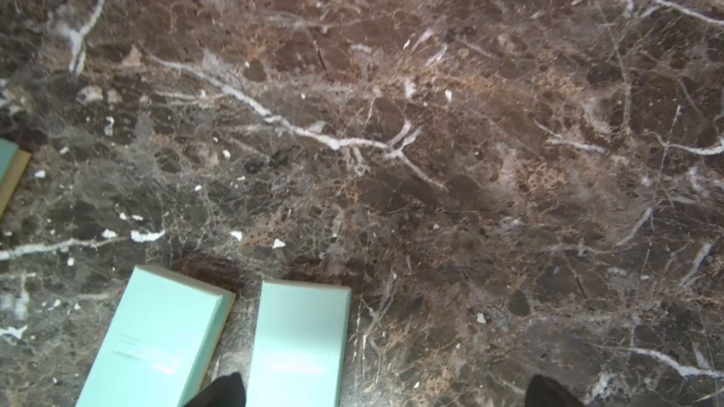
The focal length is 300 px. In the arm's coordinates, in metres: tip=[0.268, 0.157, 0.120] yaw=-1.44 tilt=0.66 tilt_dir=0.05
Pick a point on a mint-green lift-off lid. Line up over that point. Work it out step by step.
Mint-green lift-off lid: pixel (304, 312)
Where the gripper would land: (374, 337)
Error right in the image ≈ -0.043 m
Error up in the image ≈ 0.017 m
Image right, in the arm's axes = (cos(yaw), sin(yaw)) = (cos(-1.44), sin(-1.44)) = (0.130, -0.991)
Image up, in the arm's axes = (-sin(yaw), cos(yaw)) = (0.991, 0.130)
Move = error right × image right + error up × image up = -0.043 × (0.130, -0.991) + 0.017 × (0.991, 0.130) = (0.011, 0.045) m
Target = tip + move = (0.268, 0.157) + (0.011, 0.045) = (0.279, 0.202) m
Distance to move = √(0.011² + 0.045²) = 0.046 m
Lined up before moving (within 0.02 m)? 0.046 ≥ 0.02, so no
